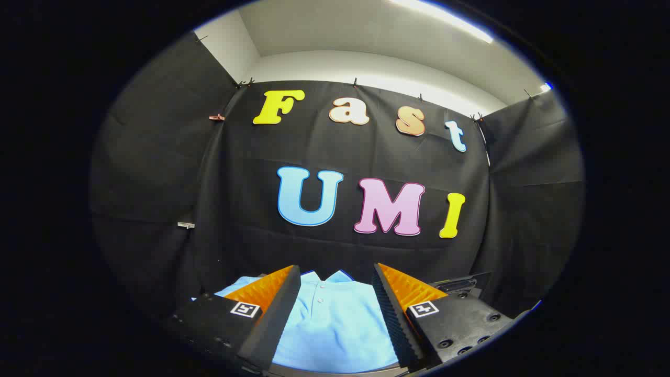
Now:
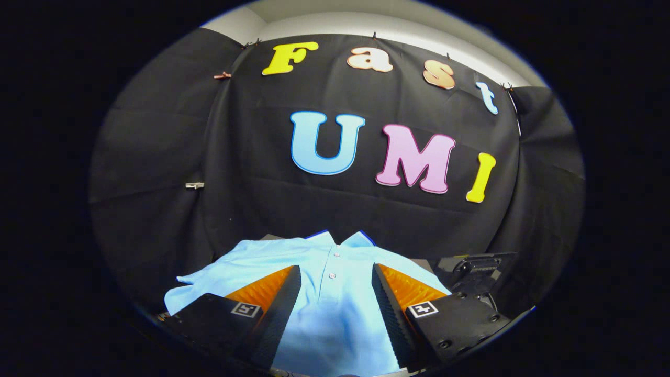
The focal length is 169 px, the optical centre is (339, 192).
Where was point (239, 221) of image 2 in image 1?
[228, 263]
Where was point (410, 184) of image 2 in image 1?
[385, 230]
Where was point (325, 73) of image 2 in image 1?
[309, 127]
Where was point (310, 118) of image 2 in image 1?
[295, 173]
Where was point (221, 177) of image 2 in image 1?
[211, 220]
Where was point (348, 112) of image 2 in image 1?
[328, 168]
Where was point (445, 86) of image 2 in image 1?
[416, 133]
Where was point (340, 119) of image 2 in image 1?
[321, 175]
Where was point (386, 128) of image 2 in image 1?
[362, 182]
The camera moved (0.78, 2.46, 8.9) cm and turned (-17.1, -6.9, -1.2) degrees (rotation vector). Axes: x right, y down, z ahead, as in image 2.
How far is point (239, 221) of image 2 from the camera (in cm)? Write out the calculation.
Same point in image 1: (228, 263)
Lens distortion: too large to triangulate
Depth by eye ≈ 80.1 cm
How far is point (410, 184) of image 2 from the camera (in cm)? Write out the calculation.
Same point in image 1: (385, 230)
Lens distortion: too large to triangulate
Depth by eye ≈ 69.9 cm
